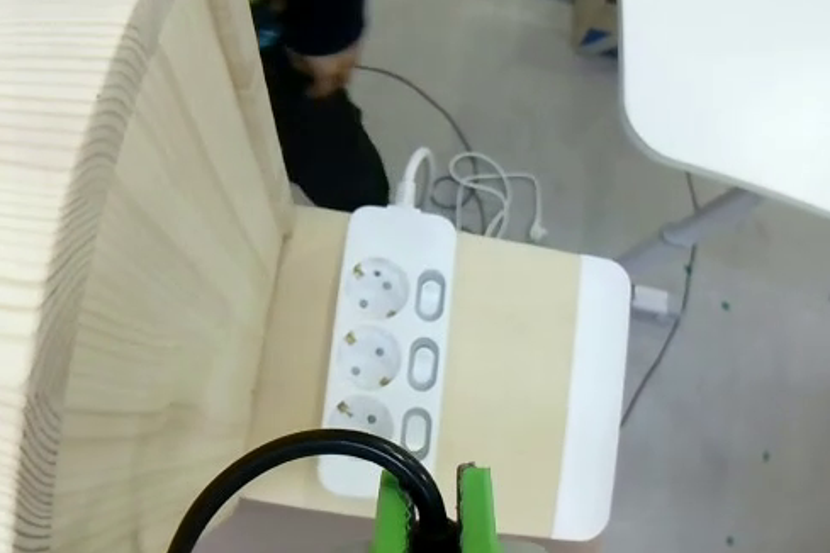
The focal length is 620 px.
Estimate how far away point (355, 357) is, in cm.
36.4
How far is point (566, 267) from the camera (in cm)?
42.6
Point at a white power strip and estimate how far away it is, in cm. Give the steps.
Pixel: (391, 333)
Edges: (333, 329), (446, 341)
Span in pixels = sqrt((446 - 333)**2 + (341 - 329)**2) = 114 px
Physical span ~ 6.8 cm
Depth = focal length * physical span / span in pixels = 620 * 6.8 / 114 = 37.0 cm
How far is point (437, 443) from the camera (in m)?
0.399
